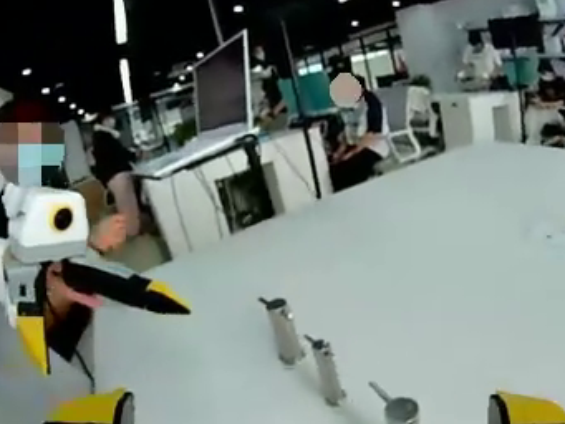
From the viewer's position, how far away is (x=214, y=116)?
962mm

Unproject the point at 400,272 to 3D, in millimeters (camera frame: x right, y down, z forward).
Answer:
(146, 73, 415)

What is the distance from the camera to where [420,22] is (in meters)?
5.002

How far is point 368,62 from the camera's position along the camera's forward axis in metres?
5.382

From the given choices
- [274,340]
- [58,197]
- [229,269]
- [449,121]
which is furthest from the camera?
[449,121]

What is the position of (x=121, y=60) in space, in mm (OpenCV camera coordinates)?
(-2401, -2317, 4561)

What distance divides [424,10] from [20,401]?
21.036 ft

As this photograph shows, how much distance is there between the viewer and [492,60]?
3379 mm

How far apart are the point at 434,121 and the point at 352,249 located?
3.291 m

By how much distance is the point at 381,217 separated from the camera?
600mm

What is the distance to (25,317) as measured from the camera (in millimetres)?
225

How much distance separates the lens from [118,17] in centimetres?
365.6

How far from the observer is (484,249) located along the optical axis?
1.349 feet

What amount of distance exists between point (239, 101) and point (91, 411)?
80.6 centimetres

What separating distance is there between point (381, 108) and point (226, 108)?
67.58 inches

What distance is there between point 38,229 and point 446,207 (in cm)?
59.4

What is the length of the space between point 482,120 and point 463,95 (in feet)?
1.059

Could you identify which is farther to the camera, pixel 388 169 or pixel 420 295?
pixel 388 169

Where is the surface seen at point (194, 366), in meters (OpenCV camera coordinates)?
(-0.093, 0.161, 0.336)

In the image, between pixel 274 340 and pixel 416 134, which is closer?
pixel 274 340

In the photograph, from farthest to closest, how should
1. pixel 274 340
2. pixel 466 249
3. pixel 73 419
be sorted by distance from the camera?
pixel 466 249
pixel 274 340
pixel 73 419

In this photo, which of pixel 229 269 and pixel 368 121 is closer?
pixel 229 269

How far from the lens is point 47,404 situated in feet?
0.839
